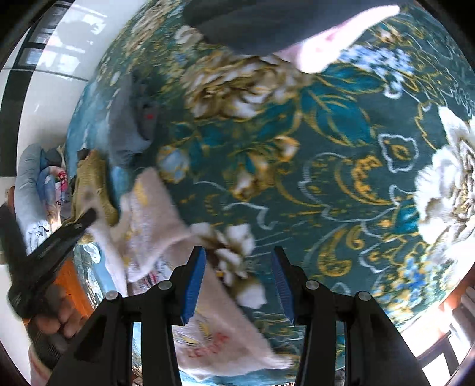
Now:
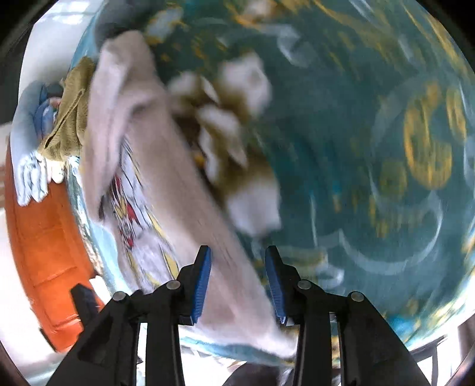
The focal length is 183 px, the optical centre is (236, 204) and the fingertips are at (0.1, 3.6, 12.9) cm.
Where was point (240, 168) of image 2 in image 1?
[243, 278]
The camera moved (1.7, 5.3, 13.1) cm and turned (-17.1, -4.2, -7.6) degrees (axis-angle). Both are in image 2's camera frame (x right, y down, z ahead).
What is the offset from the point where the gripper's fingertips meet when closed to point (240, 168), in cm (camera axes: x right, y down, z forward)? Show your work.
In image 1: (243, 278)
Lens distortion: too large to triangulate
Depth ≈ 12.0 cm
Right of the camera = (x - centre x) · depth / focal length = (240 - 236) · 12.0 / 183 = 0.3 cm
Down from the camera = (y - centre y) · depth / focal length = (168 - 204) · 12.0 / 183 = -2.4 cm
Offset = (right, down, depth) - fingertips = (0.3, -2.4, 12.0) - (0.1, 3.6, 12.9) = (0.2, -6.0, -0.9) cm
Would closing now pinch that exact spot? no
